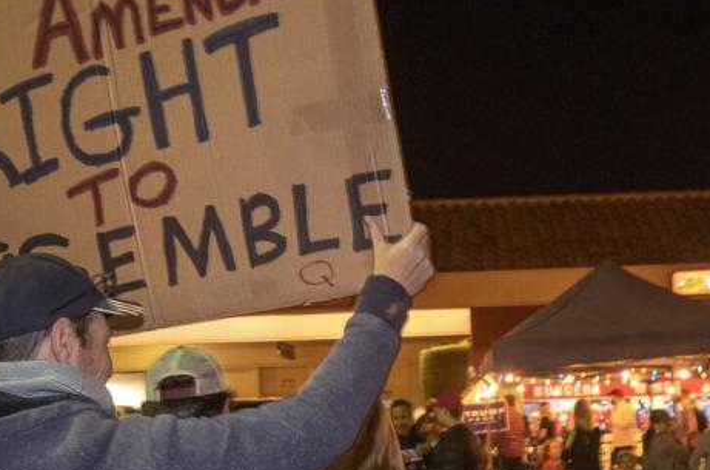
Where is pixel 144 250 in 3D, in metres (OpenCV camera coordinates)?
(-0.49, 0.04, 3.34)

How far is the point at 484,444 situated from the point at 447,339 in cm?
557

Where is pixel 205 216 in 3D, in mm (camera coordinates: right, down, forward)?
(-340, -41, 3278)

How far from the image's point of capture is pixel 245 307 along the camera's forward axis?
323cm

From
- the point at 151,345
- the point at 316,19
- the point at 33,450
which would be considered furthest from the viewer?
the point at 151,345

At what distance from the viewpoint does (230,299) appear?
326 centimetres

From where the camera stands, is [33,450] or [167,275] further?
[167,275]

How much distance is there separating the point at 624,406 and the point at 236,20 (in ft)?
51.8

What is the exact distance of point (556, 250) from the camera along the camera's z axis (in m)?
22.9

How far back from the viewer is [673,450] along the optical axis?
41.7ft

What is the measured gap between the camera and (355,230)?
3.08 m

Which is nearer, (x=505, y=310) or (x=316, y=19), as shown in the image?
(x=316, y=19)

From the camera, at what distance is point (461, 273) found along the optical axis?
21892 millimetres

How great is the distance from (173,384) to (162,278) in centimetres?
78

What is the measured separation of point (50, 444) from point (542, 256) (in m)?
20.9

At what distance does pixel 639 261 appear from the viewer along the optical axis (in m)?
21.8

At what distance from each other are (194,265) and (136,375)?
14.6 metres

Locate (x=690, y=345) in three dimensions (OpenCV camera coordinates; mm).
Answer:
(3227, 1060, 13211)

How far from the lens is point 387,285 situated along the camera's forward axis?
234cm

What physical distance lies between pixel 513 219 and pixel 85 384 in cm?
2257

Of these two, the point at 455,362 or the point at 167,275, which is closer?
the point at 167,275

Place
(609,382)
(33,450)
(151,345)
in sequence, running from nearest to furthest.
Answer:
(33,450) < (609,382) < (151,345)

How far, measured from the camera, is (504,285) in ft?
71.6
